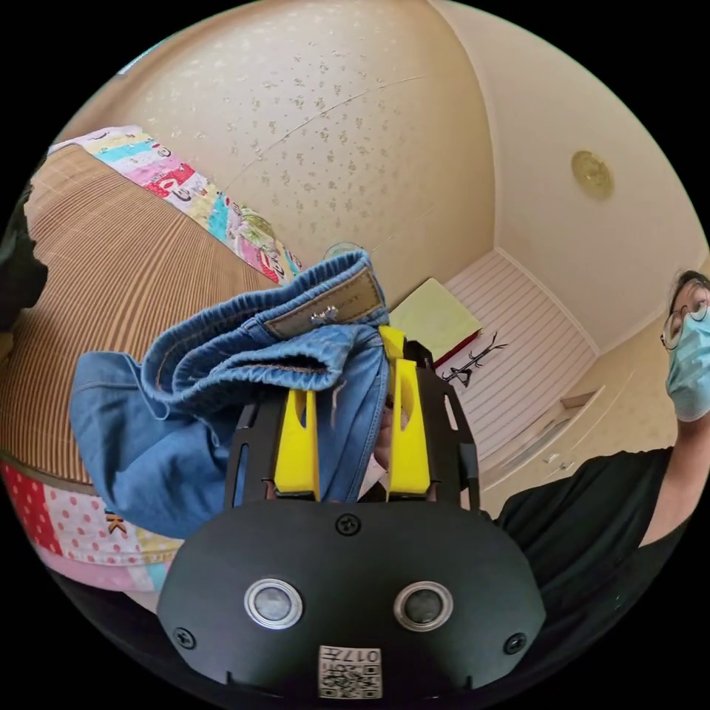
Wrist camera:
| distance camera to the spot at (466,403) (feet) | 8.1 |
| distance camera to the spot at (530,298) (feet) | 7.6 |
| distance camera to the spot at (321,254) (feet) | 5.9 |
| distance camera to the spot at (410,276) (feet) | 8.3 |
| distance camera to the spot at (438,352) (feet) | 8.1 |
| distance camera to the spot at (355,191) (feet) | 4.7 |
